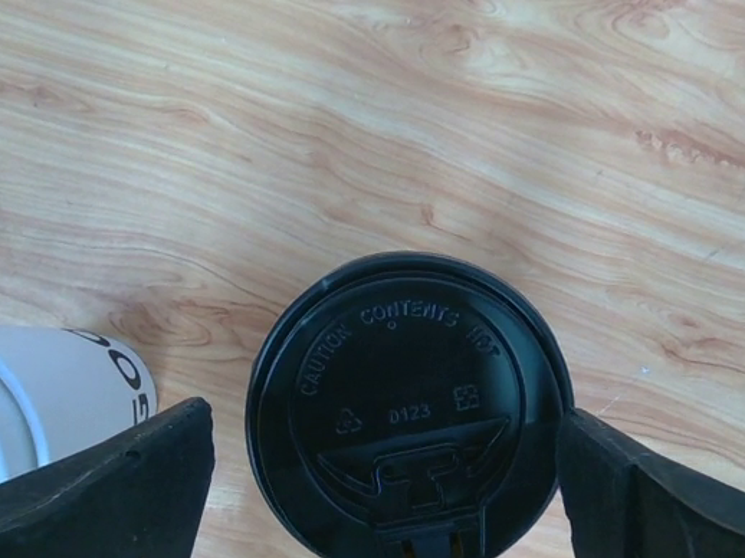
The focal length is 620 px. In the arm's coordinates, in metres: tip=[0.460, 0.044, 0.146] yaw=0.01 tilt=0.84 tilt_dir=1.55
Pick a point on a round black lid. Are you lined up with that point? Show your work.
Round black lid: pixel (409, 414)
Where the gripper would land if lowered straight down: (383, 416)
Error right in the image: about 0.006 m
Error up in the image: about 0.001 m
Image right, in the arm's axes = (cos(yaw), sin(yaw)) = (cos(0.01), sin(0.01)) = (1.000, 0.010)
Image up, in the arm's axes = (-sin(yaw), cos(yaw)) = (-0.010, 1.000)
Move = error right * image right + error up * image up = 0.006 * (1.000, 0.010) + 0.001 * (-0.010, 1.000) = (0.006, 0.001) m
New position = tip + move = (0.460, 0.044) + (0.006, 0.001) = (0.466, 0.045) m
Distance to move = sqrt(0.006^2 + 0.001^2) = 0.006 m
Lined up (within 0.02 m)? 0.006 < 0.02, so yes
